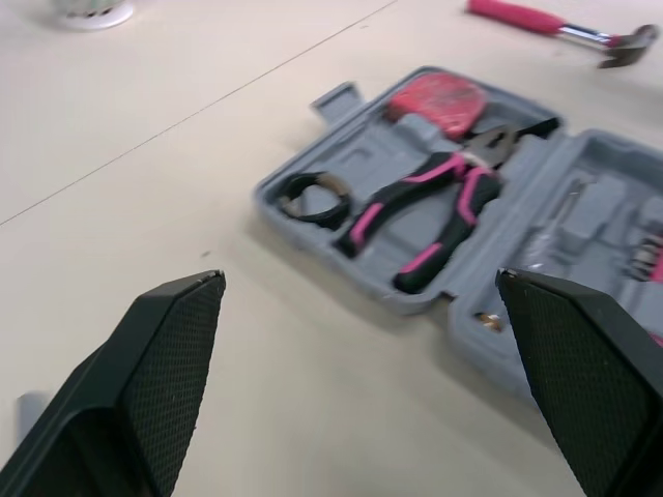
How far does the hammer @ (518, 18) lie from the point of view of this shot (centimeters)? That's 41.3 cm.
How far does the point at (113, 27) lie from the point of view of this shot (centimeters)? That's 45.8 cm.
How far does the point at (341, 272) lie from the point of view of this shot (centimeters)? That's 22.2 cm.
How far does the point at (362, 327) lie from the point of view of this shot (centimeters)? That's 20.5 cm.
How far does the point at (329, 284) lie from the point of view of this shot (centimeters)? That's 22.3 cm.
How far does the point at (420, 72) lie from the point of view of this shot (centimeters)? That's 32.6 cm.
